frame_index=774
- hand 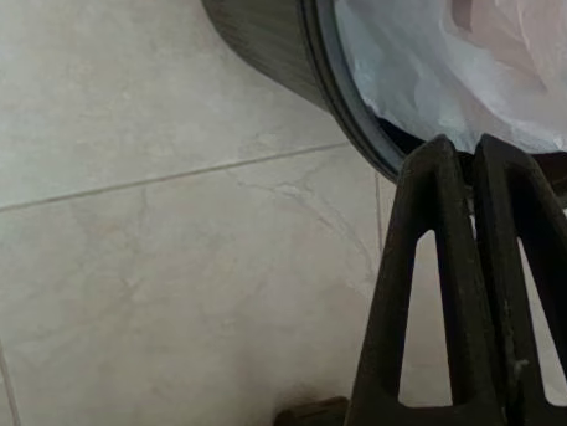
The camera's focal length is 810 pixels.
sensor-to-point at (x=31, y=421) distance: 63cm
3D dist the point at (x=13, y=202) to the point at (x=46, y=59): 10cm
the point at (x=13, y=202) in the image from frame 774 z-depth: 58cm
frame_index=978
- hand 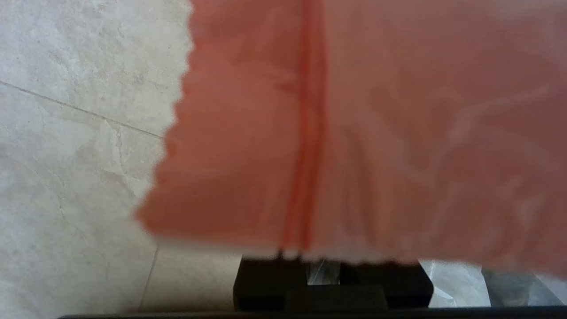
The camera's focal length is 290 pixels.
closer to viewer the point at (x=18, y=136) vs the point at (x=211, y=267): The point at (x=18, y=136)
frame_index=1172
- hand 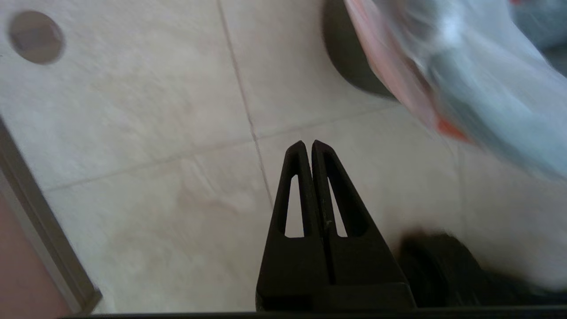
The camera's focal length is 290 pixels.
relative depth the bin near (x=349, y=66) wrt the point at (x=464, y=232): -9cm
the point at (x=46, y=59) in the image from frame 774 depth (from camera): 56cm
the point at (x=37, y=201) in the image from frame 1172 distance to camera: 39cm
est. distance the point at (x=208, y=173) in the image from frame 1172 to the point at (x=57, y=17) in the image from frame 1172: 26cm
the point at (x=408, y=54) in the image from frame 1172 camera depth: 13cm
